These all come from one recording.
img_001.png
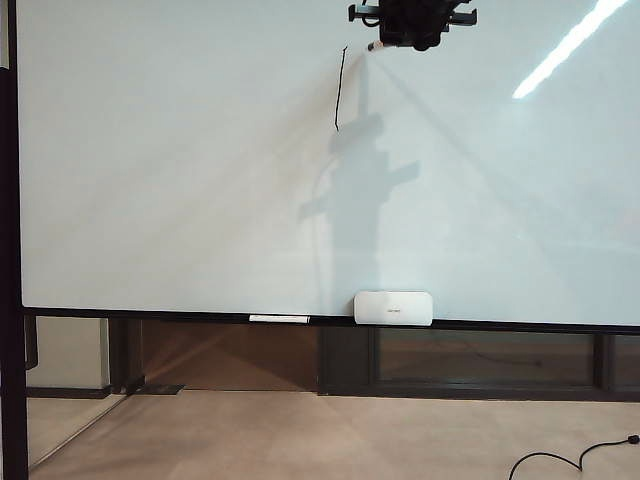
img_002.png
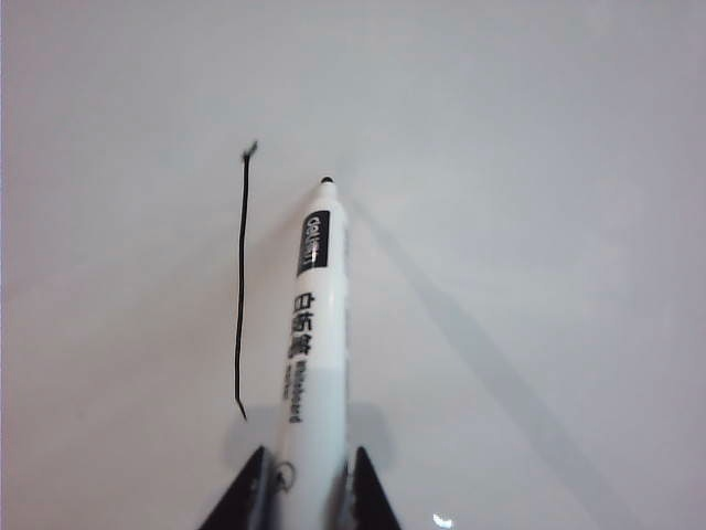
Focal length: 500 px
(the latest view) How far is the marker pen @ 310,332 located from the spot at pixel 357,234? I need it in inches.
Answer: ~3.3 inches.
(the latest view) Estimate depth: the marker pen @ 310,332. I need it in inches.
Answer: ~4.8 inches.
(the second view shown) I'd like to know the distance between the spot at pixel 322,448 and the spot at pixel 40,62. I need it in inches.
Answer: ~8.5 inches.
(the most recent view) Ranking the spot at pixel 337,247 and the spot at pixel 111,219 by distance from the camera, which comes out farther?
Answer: The spot at pixel 111,219.
